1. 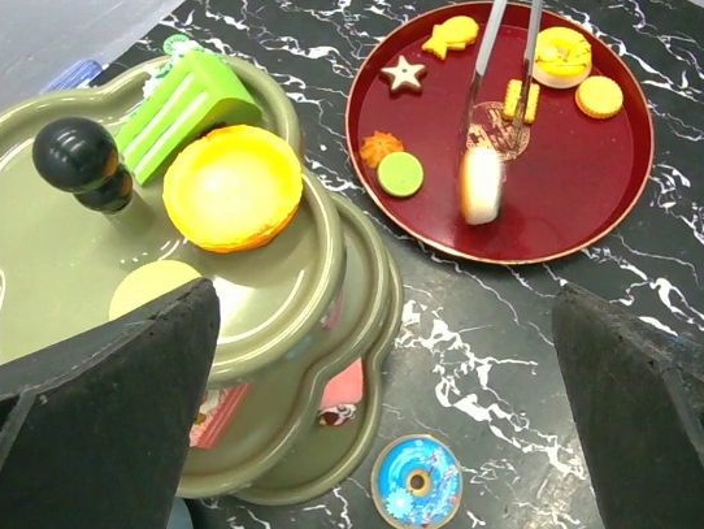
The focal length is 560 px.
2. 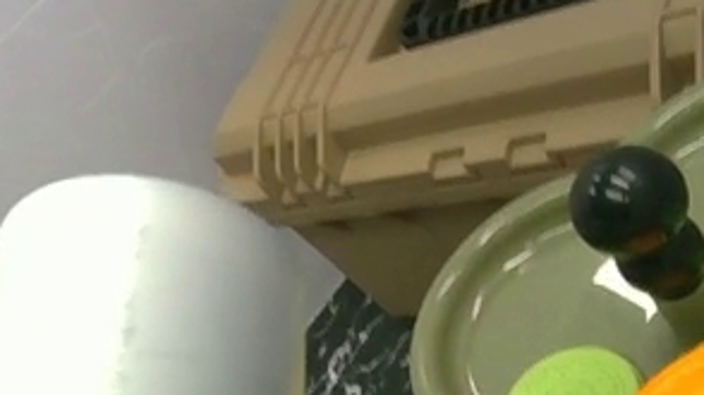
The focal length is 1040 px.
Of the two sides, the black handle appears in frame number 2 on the right.
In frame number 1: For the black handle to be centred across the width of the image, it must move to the right.
